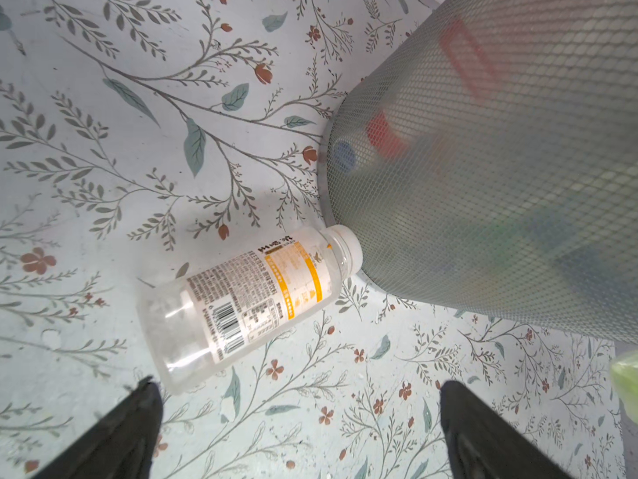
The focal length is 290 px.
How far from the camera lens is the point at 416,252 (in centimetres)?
20.8

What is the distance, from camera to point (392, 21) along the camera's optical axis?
0.338 metres

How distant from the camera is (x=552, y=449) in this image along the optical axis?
43.5cm

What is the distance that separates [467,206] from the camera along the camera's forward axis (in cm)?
16.6

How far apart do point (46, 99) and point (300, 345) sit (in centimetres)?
23.2

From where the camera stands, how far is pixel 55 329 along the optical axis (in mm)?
164

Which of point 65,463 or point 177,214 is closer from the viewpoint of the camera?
point 65,463

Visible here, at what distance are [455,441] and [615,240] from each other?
0.098 metres

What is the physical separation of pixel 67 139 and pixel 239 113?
114 millimetres

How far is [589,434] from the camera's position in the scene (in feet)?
1.635

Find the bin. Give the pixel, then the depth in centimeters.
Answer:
(547, 174), 12.8 centimeters

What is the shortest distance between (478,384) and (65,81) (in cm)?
46.7

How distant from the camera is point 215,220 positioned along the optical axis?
0.216 m

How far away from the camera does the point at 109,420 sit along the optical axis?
2.90 inches

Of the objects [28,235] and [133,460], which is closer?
[133,460]

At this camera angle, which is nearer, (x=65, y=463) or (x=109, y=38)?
(x=65, y=463)

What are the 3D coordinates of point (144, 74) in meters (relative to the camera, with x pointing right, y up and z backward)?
(-0.122, 0.108, -0.198)

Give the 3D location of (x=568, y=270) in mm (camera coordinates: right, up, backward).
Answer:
(116, -13, -144)
